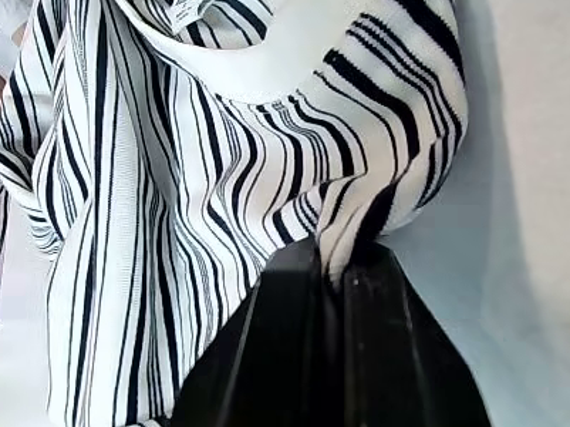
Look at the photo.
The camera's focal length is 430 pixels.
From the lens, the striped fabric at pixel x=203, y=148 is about 17 centimeters away.
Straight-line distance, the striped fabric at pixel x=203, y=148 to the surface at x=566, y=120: 12 centimeters.
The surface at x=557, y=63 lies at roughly 8 centimeters from the camera.
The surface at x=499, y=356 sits 8 centimeters from the camera.
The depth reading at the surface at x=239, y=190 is 14 centimeters.
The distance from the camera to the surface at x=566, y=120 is 8 centimeters.
